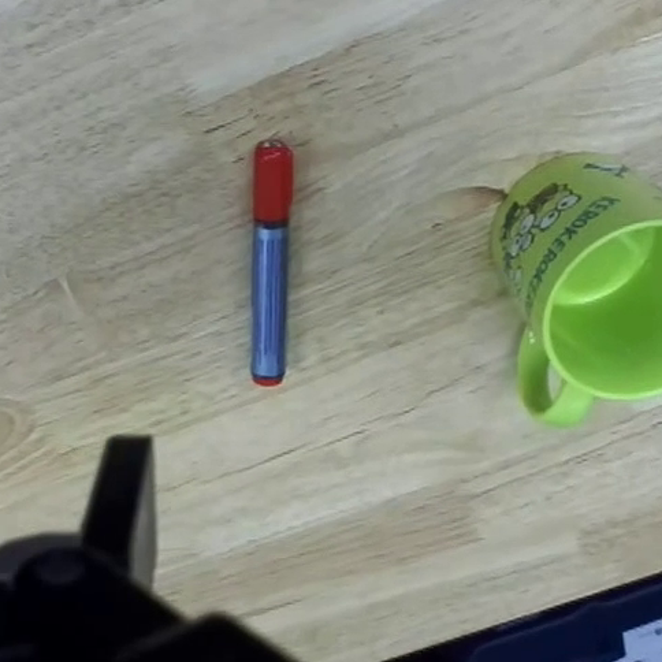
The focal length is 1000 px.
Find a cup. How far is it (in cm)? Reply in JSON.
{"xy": [623, 272], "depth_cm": 50.5}
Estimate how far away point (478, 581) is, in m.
0.624
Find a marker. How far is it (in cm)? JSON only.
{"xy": [270, 153], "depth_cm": 47.3}
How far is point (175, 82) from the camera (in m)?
0.470
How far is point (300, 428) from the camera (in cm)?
56.4
